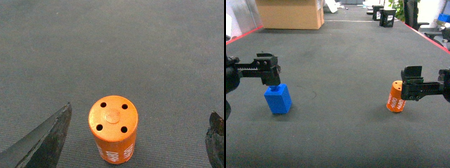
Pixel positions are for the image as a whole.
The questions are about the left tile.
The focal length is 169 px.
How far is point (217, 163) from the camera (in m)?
0.086
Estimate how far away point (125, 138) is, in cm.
13.7
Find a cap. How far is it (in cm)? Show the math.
Position in the image: (112, 126)
Edges: (90, 129), (136, 129)
Apparent span = 136 − 90 = 46 px
True span ≈ 3.9 cm
Distance = focal length × true span ÷ apparent span = 169 × 3.9 ÷ 46 = 14.3 cm
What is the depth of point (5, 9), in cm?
49.1
